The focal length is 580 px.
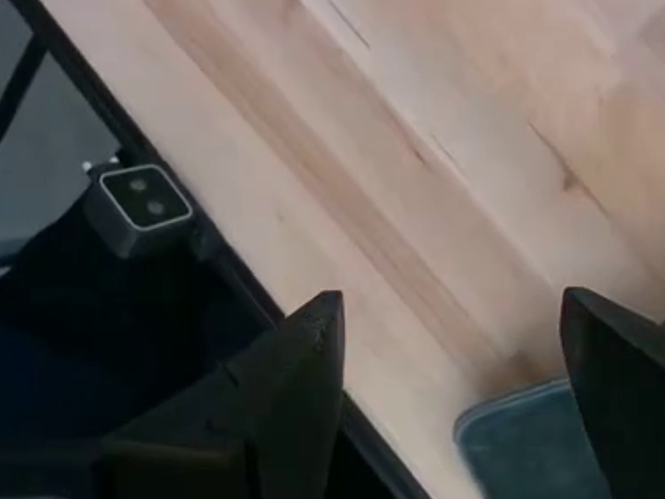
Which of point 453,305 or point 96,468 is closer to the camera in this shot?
point 96,468

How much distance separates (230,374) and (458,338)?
252mm

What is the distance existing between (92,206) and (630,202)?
289mm

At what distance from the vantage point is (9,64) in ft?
6.029

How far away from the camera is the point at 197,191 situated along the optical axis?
0.379 m

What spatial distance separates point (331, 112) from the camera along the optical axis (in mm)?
316

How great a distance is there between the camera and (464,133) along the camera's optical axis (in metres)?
0.283

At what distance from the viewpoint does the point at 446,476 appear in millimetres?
340

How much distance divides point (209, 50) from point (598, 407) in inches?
12.58

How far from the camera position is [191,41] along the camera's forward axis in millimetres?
355

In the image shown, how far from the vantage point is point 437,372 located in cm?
32.5

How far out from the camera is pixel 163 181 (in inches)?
14.59

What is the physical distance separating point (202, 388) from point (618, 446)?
5.9cm

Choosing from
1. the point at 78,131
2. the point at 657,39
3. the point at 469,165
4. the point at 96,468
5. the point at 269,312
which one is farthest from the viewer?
the point at 78,131

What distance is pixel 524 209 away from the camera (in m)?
0.277

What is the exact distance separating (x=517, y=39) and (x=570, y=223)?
3.59 inches

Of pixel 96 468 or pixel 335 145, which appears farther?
pixel 335 145

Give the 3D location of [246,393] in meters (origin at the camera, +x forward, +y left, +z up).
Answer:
(0.071, 0.010, -0.017)

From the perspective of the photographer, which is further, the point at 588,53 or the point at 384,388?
the point at 384,388

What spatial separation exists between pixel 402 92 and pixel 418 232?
7.4 cm

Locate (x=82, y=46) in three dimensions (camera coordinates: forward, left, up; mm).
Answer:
(402, 165, 136)

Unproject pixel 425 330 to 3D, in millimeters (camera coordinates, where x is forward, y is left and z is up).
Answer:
(322, -52, -45)

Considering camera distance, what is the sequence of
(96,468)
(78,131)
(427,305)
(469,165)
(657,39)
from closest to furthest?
1. (96,468)
2. (657,39)
3. (469,165)
4. (427,305)
5. (78,131)
